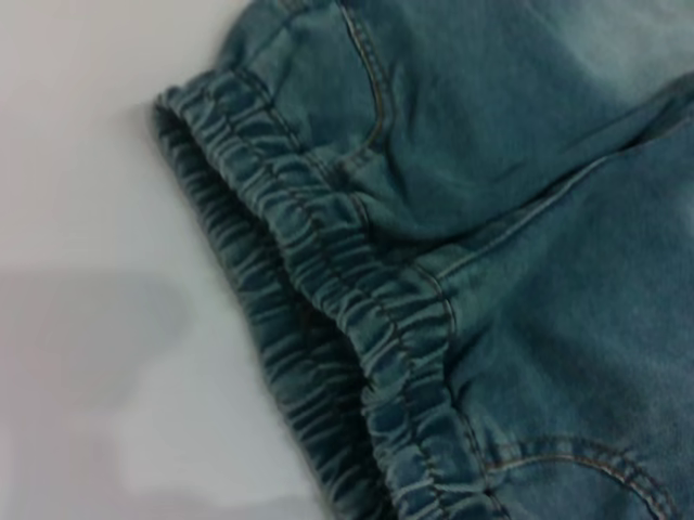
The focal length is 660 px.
The spot at [587, 92] sits 375 millimeters from the camera.
Measured in 3D, the distance from the spot at [281, 337] to the spot at [528, 143] is 173 millimeters.
Between the spot at [496, 152] and the spot at [195, 397], the more distant from the lens is the spot at [496, 152].
